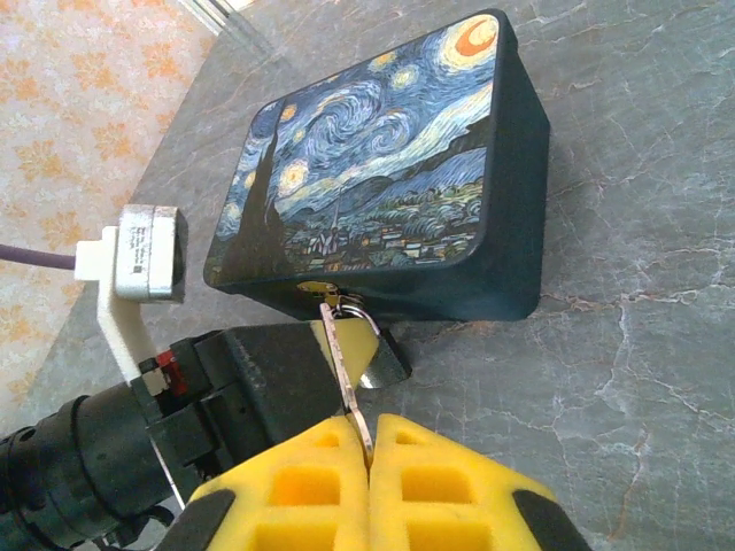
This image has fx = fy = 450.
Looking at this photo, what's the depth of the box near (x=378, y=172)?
8.0 in.
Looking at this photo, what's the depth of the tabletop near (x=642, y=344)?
7.1 in.
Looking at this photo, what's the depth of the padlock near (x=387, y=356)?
9.0 in.
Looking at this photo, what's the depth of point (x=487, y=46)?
7.6 in.
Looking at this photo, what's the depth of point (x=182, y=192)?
19.8 in.
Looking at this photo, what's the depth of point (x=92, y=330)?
19.7 in.
